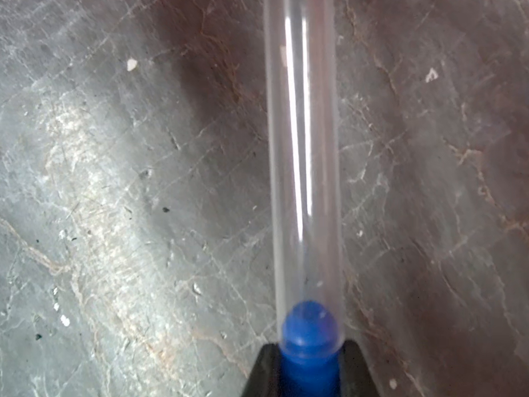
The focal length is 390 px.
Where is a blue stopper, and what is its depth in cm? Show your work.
Position in the image: (311, 330)
Edge pixels: (281, 361), (337, 361)
Apparent size = 337 - 281 = 56 px
True size ≈ 1.3 cm
Depth = focal length × true size / apparent size = 390 × 1.3 / 56 = 9.1 cm
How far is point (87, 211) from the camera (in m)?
0.153
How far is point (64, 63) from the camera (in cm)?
15.9
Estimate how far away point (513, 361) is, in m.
0.149
